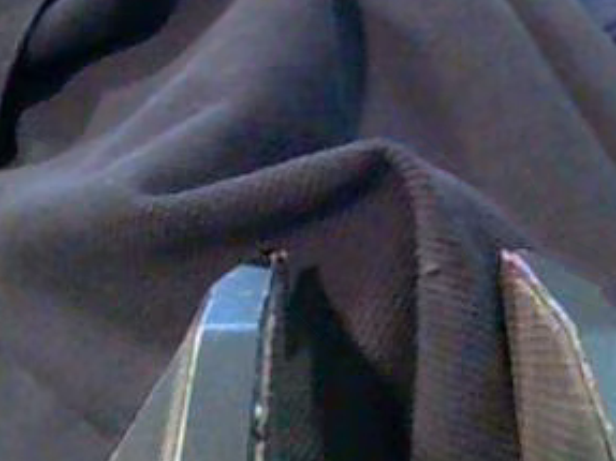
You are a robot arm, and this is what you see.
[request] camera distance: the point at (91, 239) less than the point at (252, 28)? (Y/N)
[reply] Y.
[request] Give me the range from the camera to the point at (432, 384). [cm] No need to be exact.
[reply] Relative to the camera, the point at (432, 384) sits at a depth of 10 centimetres.
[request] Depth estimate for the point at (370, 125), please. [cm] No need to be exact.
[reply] The estimated depth of the point at (370, 125) from the camera is 17 centimetres.
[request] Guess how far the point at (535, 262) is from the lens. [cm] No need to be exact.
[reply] The camera is separated from the point at (535, 262) by 9 centimetres.
